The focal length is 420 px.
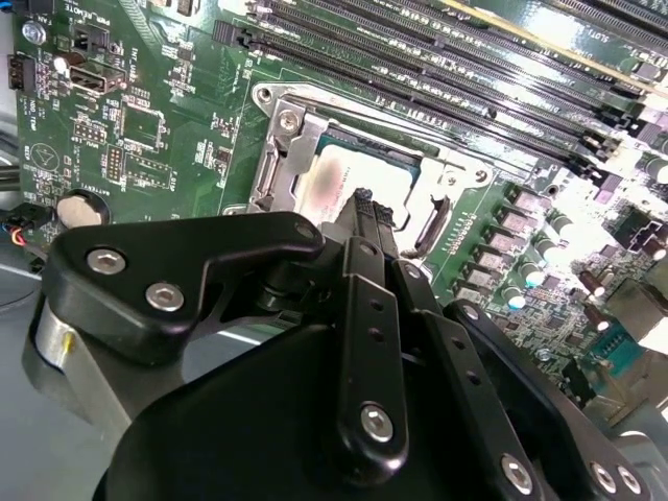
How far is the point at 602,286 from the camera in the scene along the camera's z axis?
7.28 inches

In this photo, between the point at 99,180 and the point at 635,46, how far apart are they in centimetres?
21.8

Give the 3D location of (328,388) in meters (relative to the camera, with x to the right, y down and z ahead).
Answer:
(-0.001, 0.024, 0.071)

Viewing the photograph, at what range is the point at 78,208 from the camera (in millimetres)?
184

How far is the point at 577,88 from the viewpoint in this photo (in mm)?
151

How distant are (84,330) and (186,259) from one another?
21mm

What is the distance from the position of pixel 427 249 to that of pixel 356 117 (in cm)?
6.6

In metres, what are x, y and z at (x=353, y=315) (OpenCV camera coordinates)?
(0.004, 0.014, 0.084)

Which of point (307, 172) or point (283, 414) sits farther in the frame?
point (307, 172)

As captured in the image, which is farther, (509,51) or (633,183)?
(633,183)

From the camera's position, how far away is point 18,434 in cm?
14.5

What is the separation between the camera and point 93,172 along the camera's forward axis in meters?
0.18

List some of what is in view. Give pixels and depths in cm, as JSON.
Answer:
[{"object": "motherboard", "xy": [137, 177], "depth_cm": 18.2}, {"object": "cpu", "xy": [332, 181], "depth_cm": 16.9}]

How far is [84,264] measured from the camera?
69 millimetres

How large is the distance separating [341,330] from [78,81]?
139 mm

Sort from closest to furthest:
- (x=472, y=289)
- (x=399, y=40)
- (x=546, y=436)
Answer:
1. (x=546, y=436)
2. (x=399, y=40)
3. (x=472, y=289)

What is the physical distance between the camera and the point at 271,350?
0.08 m

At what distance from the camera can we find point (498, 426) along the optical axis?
7.2 centimetres
